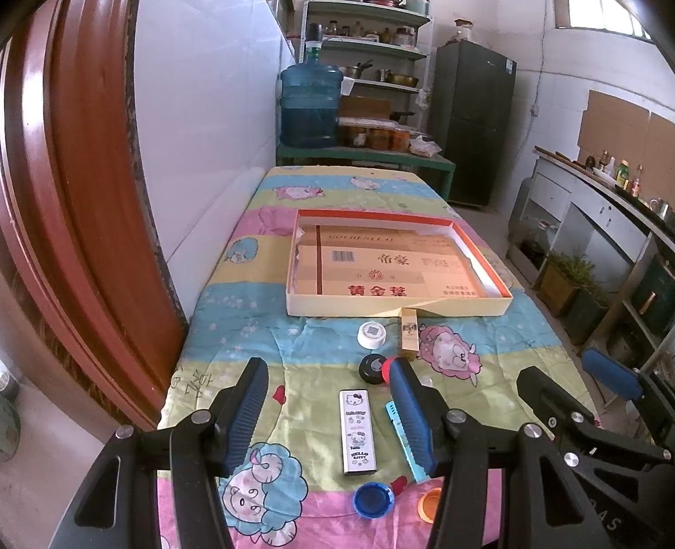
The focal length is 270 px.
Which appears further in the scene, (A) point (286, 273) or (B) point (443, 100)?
(B) point (443, 100)

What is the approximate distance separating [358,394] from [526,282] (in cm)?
155.3

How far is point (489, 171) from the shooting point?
201.7 cm

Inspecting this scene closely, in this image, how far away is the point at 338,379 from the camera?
9.54 inches

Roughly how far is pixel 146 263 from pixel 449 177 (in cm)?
125.9

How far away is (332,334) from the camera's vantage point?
0.942ft

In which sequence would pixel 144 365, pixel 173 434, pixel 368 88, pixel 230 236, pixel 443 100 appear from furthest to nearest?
pixel 368 88 → pixel 443 100 → pixel 230 236 → pixel 144 365 → pixel 173 434

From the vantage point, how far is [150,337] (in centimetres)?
21.3

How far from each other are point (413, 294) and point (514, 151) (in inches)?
92.60

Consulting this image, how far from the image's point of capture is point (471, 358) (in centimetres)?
27.0

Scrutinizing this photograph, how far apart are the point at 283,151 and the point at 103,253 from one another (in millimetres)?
1030

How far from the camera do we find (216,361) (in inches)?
9.59

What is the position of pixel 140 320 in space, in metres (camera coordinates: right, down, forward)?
(-0.178, 0.038, 0.198)

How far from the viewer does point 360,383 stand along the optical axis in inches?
9.52

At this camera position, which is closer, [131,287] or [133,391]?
[131,287]

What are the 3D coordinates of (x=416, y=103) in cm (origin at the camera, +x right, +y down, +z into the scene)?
(64.9, -140.3, 184.8)

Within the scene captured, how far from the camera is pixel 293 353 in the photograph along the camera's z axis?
262mm

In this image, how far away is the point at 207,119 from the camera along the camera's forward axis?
1.019 feet

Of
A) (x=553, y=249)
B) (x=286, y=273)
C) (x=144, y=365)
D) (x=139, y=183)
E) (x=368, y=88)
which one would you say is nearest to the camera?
(x=139, y=183)

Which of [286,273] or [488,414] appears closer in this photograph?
[488,414]

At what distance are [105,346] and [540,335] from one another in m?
0.523

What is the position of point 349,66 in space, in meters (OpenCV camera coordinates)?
(0.104, -1.639, 1.694)

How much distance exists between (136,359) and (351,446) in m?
0.207
